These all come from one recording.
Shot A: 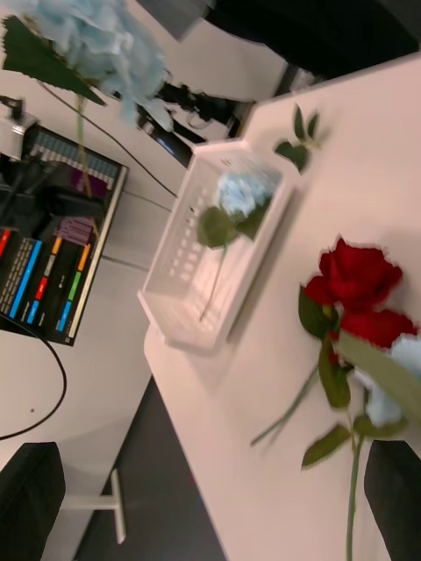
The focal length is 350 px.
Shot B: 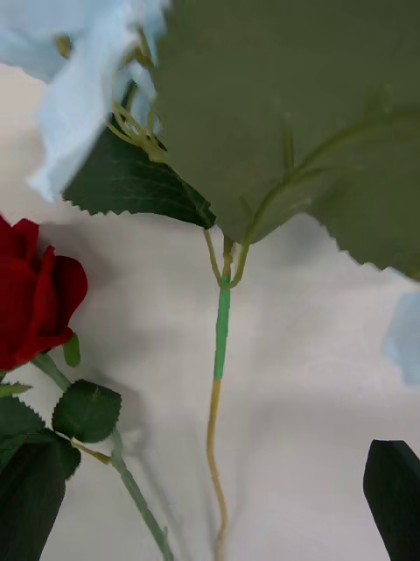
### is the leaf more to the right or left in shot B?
Left.

